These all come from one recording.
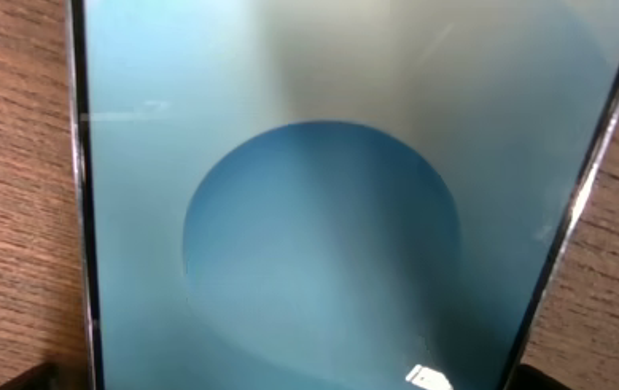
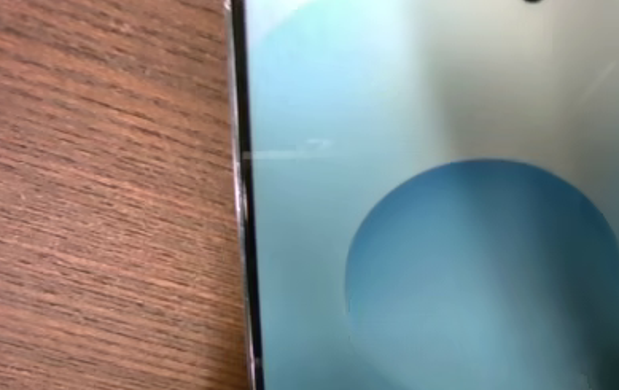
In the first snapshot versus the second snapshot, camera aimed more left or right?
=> right
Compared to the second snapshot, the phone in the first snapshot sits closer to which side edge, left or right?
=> left
